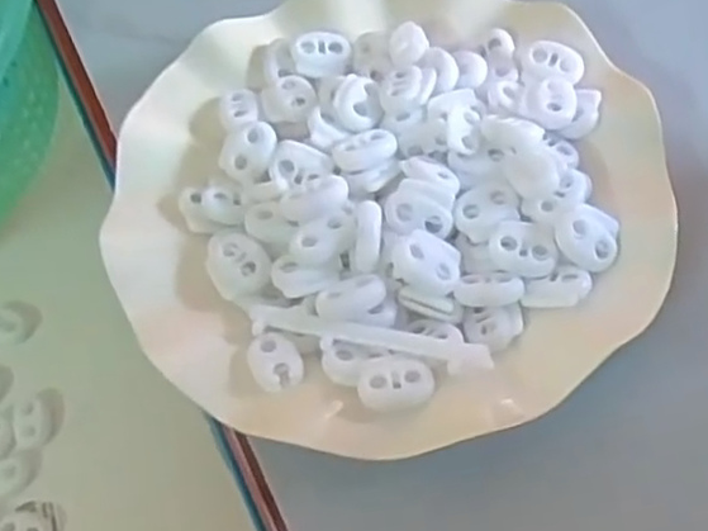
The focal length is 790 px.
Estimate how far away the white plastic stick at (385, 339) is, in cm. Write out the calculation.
Edge pixels: (250, 320), (491, 358)
Physical size ≈ 7.3 cm
Apparent size = √((491 − 250)² + (358 − 320)²) = 244 px
Distance from the camera = focal length × physical size ÷ apparent size = 790 × 7.3 ÷ 244 = 23.6 cm
